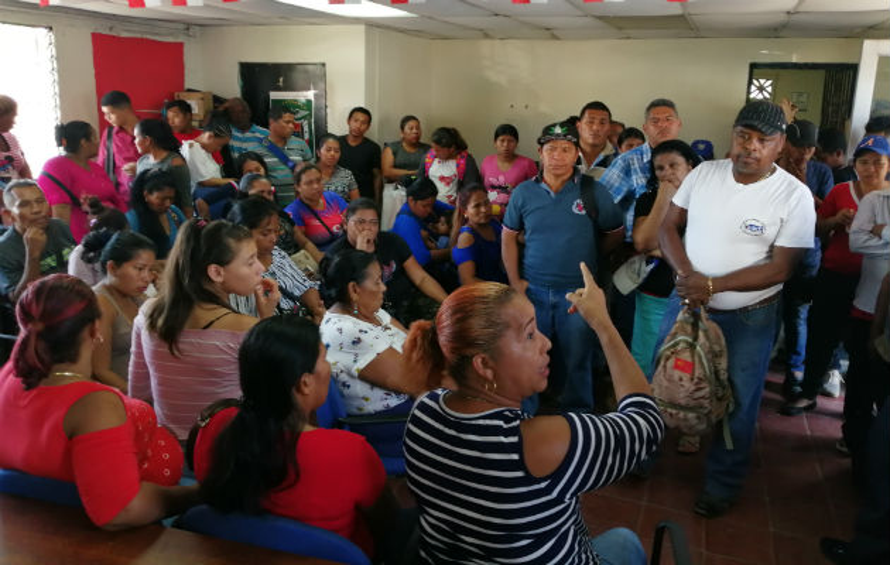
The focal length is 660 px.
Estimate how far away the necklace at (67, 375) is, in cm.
155.4
